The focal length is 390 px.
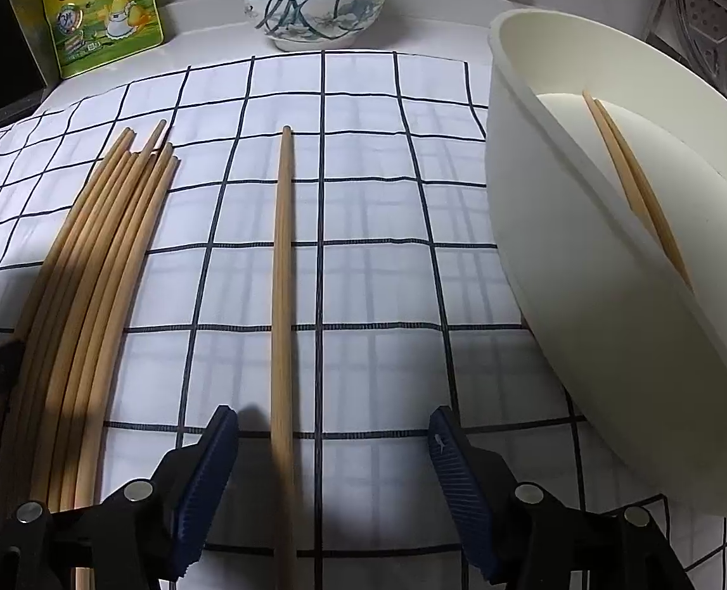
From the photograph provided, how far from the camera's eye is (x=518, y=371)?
0.445 feet

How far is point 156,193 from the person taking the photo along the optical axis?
17.1cm

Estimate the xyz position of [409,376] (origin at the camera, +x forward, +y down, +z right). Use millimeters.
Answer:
(133, 28, 16)

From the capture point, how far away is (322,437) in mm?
120

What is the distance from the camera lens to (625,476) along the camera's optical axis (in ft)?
0.38

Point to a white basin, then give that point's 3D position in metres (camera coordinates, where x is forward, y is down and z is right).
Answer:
(615, 351), at (0.085, 0.013, 0.066)

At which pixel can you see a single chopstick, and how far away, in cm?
(283, 338), 13.7 cm

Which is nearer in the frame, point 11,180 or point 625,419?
point 625,419

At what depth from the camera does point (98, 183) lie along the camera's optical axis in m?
0.17

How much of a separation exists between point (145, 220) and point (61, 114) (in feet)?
0.59

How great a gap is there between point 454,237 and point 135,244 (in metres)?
0.14

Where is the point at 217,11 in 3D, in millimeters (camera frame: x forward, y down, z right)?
(299, -295, -139)

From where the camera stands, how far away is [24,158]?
19.4cm

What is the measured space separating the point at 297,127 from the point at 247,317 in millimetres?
120

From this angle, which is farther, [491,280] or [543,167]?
[491,280]

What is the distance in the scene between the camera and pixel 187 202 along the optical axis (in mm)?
170

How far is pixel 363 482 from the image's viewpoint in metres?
0.11

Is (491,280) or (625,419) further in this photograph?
(491,280)

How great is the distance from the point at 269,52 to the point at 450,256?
24.2 centimetres
